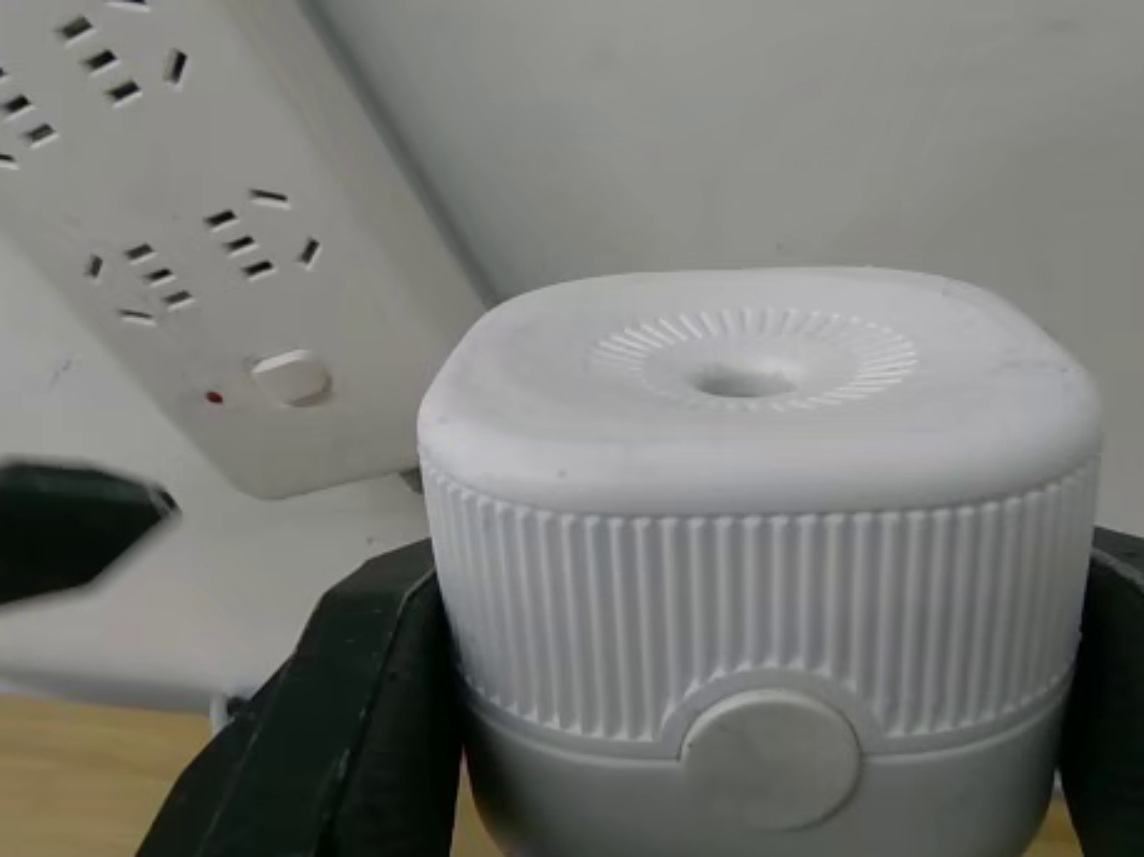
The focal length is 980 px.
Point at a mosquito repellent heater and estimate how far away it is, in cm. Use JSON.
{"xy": [758, 605], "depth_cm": 6.8}
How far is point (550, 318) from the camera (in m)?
0.10
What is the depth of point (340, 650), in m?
0.07
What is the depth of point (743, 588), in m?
0.07
